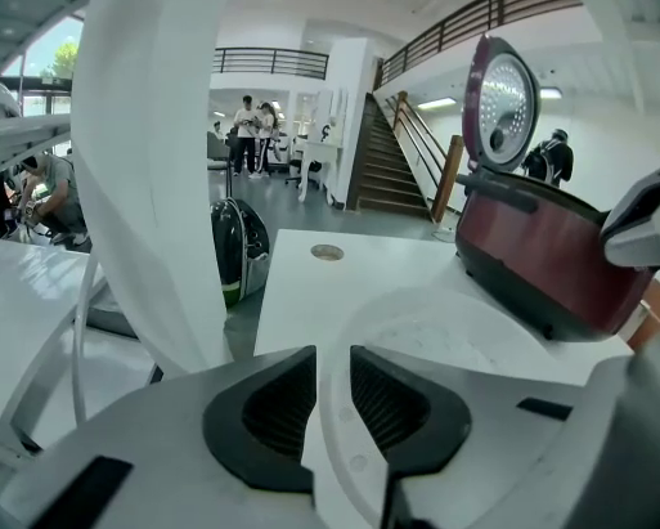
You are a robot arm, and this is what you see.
<question>depth from camera for the surface at (430, 135)
Options: 17.6 ft | 8.3 ft | 3.9 ft</question>
<answer>8.3 ft</answer>
<question>What distance is the surface at (251, 234) from the camera at?
Options: 5.2 ft | 2.4 ft | 3.6 ft</question>
<answer>2.4 ft</answer>
<question>the surface at (423, 204) or the surface at (254, 306) nearer to camera
Options: the surface at (423, 204) | the surface at (254, 306)</question>
<answer>the surface at (254, 306)</answer>
<question>what is distance of the surface at (288, 178) to the camera
Options: 11.2 ft | 97.1 ft | 47.3 ft | 23.1 ft</question>
<answer>11.2 ft</answer>
<question>How far does the surface at (378, 206) lie from the point of view of this shot?
Options: 4.5 ft | 8.5 ft</question>
<answer>8.5 ft</answer>
<question>What's the depth of the surface at (243, 111) in this frame?
Options: 9.9 ft | 17.5 ft</question>
<answer>9.9 ft</answer>
<question>Can you measure the surface at (254, 306) to the surface at (378, 206)?
Options: 7.5 ft | 15.8 ft | 33.4 ft | 3.5 ft</question>
<answer>7.5 ft</answer>
